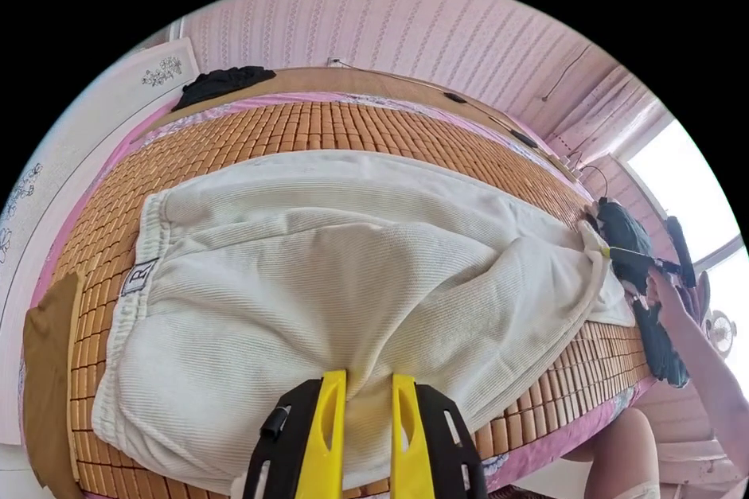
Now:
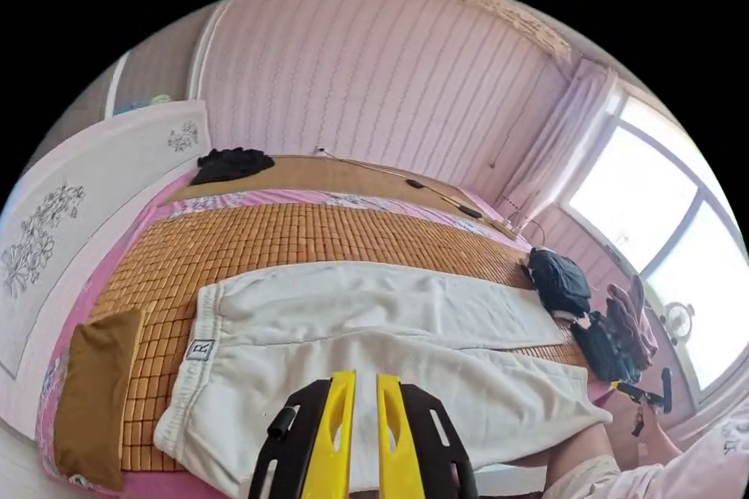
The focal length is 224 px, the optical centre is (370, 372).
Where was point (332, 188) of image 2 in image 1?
[349, 90]
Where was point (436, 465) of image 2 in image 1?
on the gripper
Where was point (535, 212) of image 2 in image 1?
[590, 158]
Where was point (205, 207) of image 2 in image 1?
[182, 126]
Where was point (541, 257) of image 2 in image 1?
[615, 211]
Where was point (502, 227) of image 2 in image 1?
[560, 164]
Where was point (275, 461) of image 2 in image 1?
on the gripper
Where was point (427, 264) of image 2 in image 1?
[487, 181]
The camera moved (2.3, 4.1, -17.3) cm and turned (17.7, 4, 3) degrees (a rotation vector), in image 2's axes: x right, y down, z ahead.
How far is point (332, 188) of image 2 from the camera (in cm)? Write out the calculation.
Same point in image 1: (349, 90)
Lens distortion: too large to triangulate
Estimated depth ~ 78.6 cm
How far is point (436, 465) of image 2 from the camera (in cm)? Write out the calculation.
Same point in image 1: it moves with the camera, so can't triangulate
Estimated depth ~ 7.2 cm
